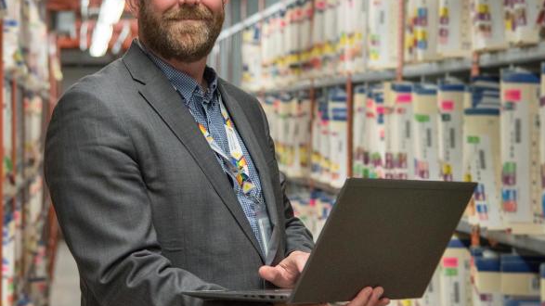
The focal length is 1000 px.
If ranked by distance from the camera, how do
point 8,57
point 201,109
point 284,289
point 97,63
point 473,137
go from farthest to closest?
point 97,63, point 8,57, point 473,137, point 201,109, point 284,289

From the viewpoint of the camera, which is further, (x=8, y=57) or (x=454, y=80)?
(x=8, y=57)

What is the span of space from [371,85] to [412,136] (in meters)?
1.18

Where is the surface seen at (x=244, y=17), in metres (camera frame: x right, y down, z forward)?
(-0.30, -1.46, 10.73)

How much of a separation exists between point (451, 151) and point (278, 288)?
1690 millimetres

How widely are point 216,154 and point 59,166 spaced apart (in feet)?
1.24

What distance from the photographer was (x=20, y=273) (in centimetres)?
605

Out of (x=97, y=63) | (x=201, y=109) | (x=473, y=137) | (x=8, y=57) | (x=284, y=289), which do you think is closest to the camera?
(x=284, y=289)

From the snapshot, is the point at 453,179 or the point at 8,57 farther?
the point at 8,57

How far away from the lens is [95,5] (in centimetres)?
1635

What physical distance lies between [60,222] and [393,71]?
2704 mm

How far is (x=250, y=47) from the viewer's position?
355 inches

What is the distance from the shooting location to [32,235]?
7133 millimetres

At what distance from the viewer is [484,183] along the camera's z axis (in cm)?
340

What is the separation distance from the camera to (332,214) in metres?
1.82

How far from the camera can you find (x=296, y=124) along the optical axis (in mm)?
6595

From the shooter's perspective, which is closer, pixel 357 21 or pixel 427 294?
pixel 427 294

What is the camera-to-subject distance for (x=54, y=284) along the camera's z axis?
10467 millimetres

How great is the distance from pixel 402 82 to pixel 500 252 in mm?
1041

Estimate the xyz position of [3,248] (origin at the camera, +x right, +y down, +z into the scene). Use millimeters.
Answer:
(-1248, 443, 4590)

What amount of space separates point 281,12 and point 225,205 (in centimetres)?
572

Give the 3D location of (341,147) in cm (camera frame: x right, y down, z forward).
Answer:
(37, -3, 546)

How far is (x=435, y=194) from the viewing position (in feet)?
6.69
